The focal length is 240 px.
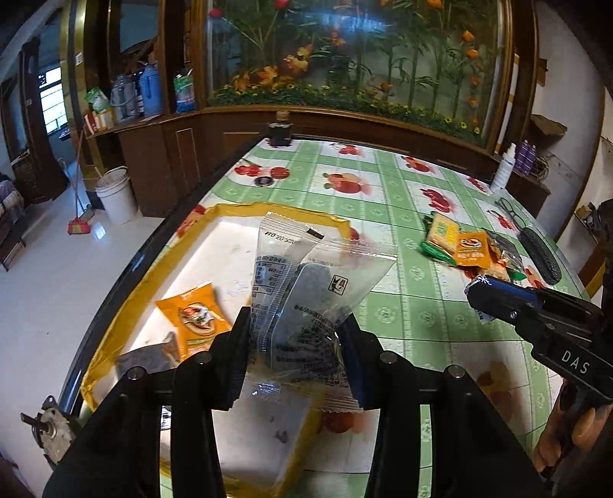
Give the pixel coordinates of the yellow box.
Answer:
(230, 215)

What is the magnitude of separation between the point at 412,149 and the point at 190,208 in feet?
4.12

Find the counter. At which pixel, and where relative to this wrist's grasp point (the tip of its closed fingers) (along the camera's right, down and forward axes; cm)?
[414,307], offset (13.8, 3.0, 11.2)

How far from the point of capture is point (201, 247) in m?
0.30

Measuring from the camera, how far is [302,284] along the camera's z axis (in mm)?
93

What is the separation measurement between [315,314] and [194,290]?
0.548 ft

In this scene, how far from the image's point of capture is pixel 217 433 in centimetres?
14.0

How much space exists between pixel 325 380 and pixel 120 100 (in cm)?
174.6

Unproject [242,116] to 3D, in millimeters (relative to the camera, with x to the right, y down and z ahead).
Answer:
(-294, -760, 1160)

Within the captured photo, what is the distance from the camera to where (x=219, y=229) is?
323 mm

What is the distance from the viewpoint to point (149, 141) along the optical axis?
3.761ft

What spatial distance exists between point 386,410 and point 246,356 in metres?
0.06

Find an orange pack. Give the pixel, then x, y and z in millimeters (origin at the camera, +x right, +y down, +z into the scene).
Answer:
[194, 316], at (-93, 60, 199)

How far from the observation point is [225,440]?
0.14m

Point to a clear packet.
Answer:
(307, 291)

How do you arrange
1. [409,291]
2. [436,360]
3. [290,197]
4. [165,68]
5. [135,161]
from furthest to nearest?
[135,161]
[165,68]
[290,197]
[409,291]
[436,360]

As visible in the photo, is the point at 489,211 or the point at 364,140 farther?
the point at 364,140

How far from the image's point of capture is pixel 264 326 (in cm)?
9.5

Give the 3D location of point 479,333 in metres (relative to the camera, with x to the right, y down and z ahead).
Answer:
(0.225, 0.100, 0.210)

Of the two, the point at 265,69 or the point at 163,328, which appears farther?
the point at 265,69

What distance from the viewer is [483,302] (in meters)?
0.12
